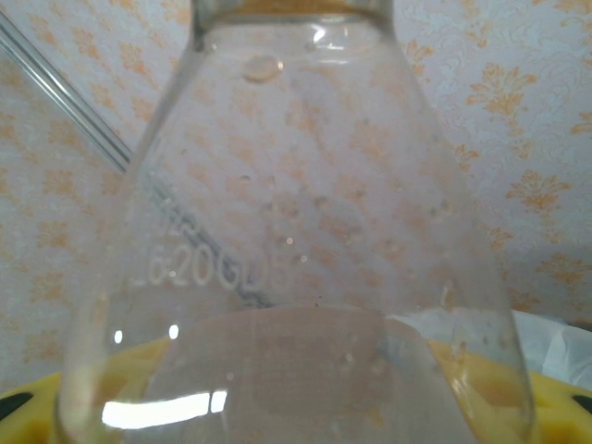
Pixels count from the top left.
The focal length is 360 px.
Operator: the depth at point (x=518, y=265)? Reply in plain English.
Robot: Around 46.2 cm.
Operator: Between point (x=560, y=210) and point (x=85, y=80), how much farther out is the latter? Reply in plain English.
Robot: It's 23.5 cm farther away.
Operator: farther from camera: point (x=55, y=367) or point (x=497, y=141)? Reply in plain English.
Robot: That would be point (x=55, y=367).
